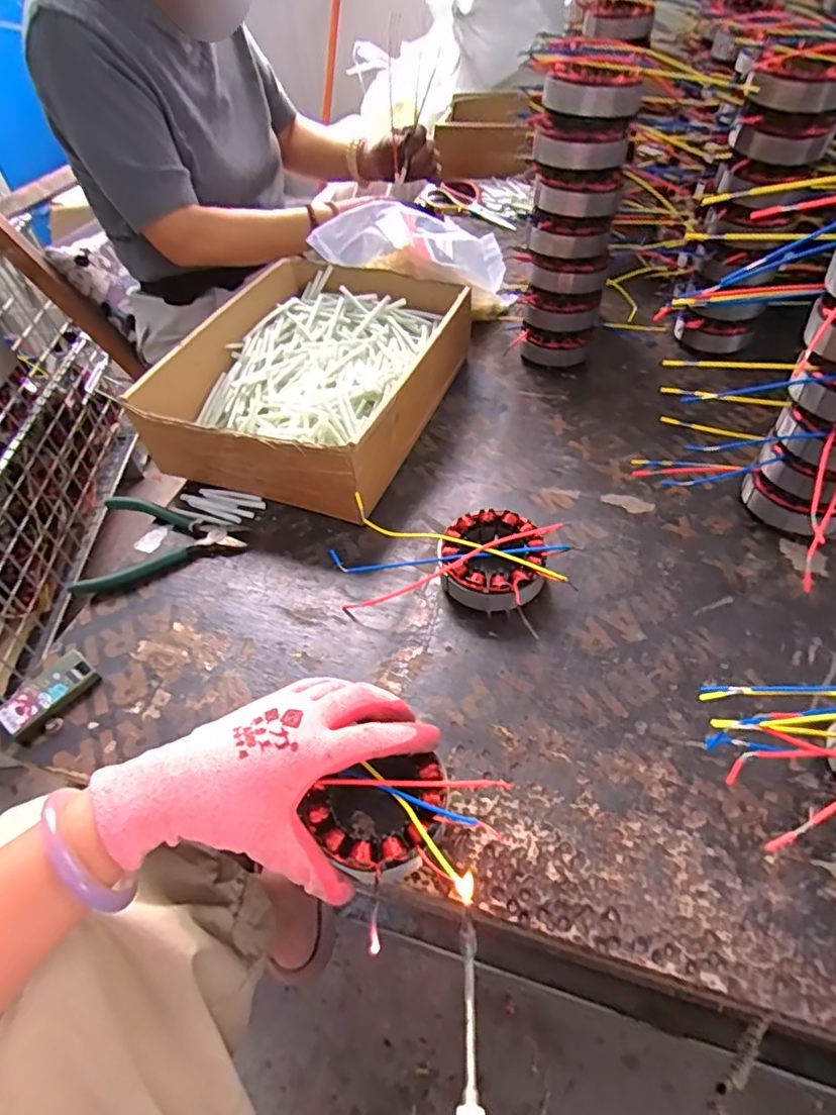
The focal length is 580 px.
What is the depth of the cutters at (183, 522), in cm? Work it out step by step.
Edge pixels: (68, 590), (263, 504)
Actual size ≈ 19.6 cm
Size in pixels = sqrt((263 - 68)^2 + (590 - 504)^2) = 213 px
Distance = focal length * actual size / size in pixels = 580 * 19.6 / 213 = 53.4 cm
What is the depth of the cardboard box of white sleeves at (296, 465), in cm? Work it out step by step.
Edge pixels: (141, 377), (413, 448)
Actual size ≈ 30.2 cm
Size in pixels = sqrt((413 - 141)^2 + (448 - 377)^2) = 281 px
Distance = focal length * actual size / size in pixels = 580 * 30.2 / 281 = 62.3 cm
